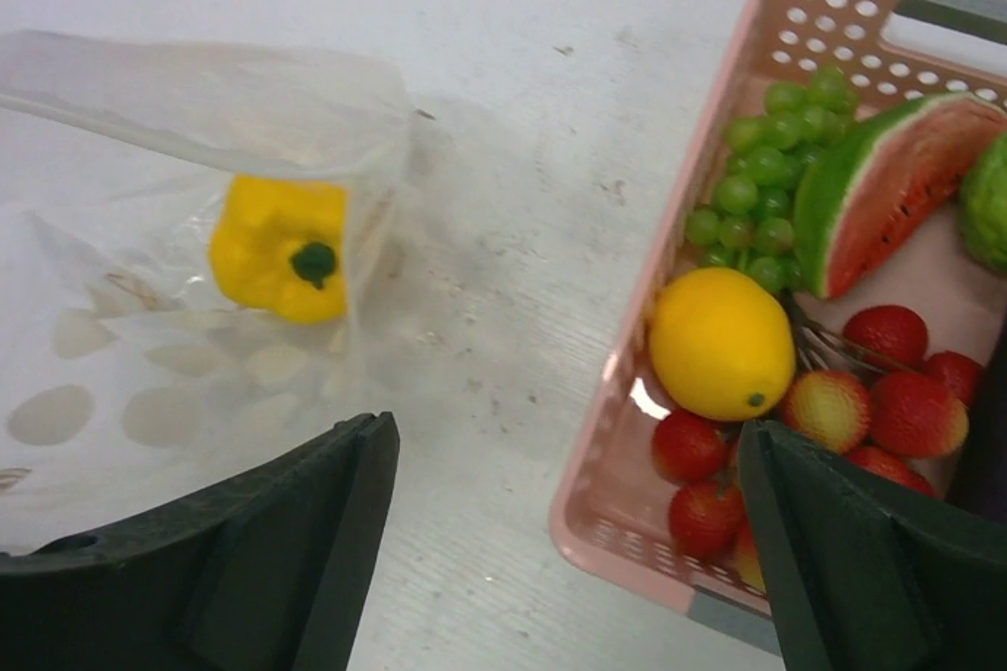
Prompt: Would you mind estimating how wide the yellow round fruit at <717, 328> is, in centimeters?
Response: That'd be about 6.4 centimeters.

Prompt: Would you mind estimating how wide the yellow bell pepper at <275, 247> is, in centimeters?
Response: That'd be about 5.9 centimeters.

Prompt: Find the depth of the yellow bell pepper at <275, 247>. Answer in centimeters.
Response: About 29.6 centimeters.

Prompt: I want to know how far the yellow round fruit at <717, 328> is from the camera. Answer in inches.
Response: About 10.7 inches.

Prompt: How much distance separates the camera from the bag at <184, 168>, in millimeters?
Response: Its depth is about 390 millimeters.

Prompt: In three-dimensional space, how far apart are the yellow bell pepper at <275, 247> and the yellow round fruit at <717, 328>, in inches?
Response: I'd say 8.2 inches.

